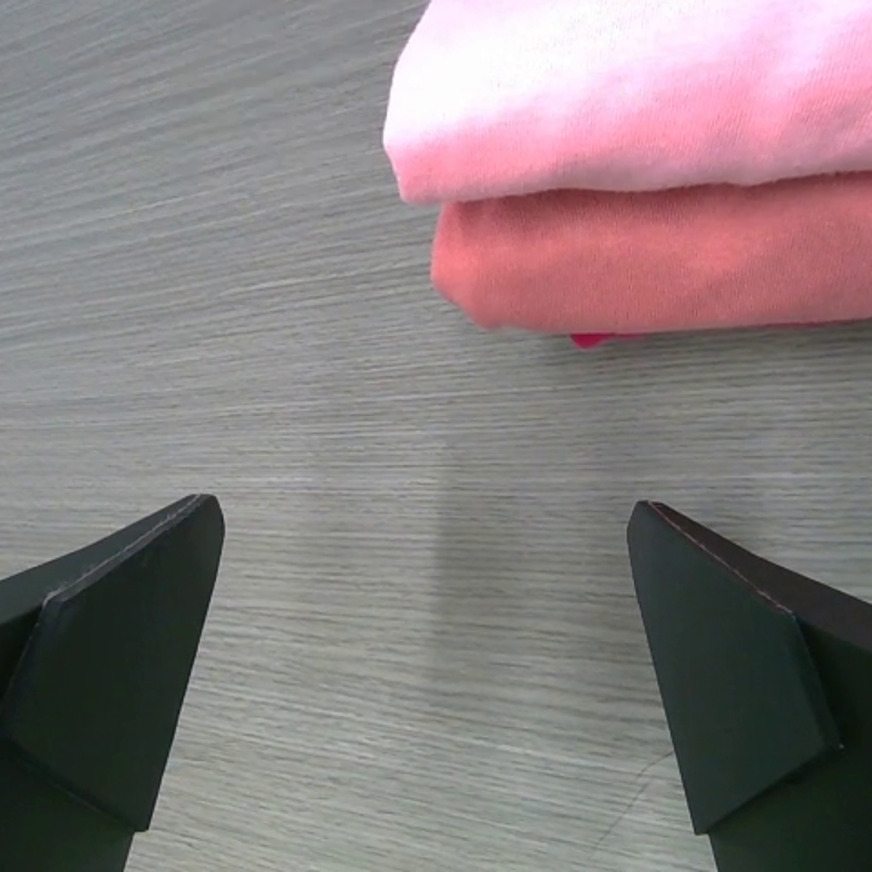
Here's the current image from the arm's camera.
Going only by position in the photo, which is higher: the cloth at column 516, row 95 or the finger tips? The cloth at column 516, row 95.
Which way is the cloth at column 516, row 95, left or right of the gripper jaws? Right.
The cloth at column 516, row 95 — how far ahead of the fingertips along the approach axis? 0.045 m.
